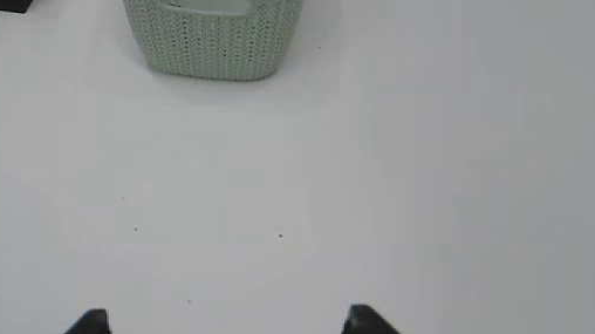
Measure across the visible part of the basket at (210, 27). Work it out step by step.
Real size ~ 13.7 cm
Opposite edges: (125, 12), (300, 12)
Apparent size = 300 - 125 = 175 px
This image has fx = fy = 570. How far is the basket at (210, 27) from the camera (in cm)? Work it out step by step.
Depth = focal length * real size / apparent size = 570 * 13.7 / 175 = 44.6 cm
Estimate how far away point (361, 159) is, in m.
0.448
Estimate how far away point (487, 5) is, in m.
0.572
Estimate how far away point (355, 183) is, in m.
0.433
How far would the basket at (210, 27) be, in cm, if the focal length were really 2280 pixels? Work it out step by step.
Depth = focal length * real size / apparent size = 2280 * 13.7 / 175 = 178.5 cm
